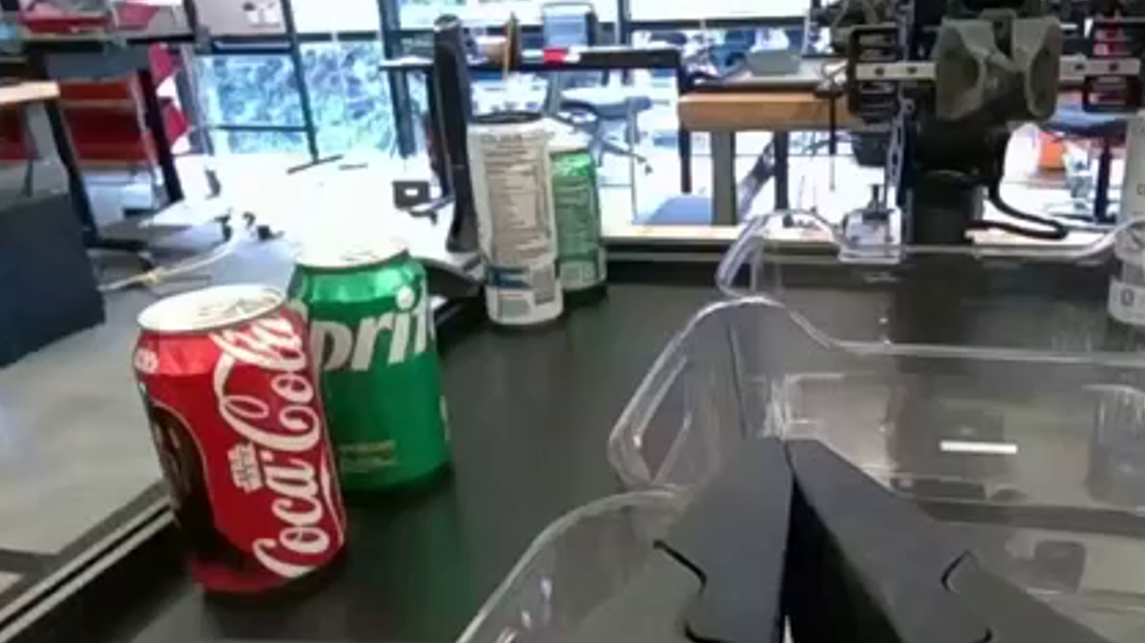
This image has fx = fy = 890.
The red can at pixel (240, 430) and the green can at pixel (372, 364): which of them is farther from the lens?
green can
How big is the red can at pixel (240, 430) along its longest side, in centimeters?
12
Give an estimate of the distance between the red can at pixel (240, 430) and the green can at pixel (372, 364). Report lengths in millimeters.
78
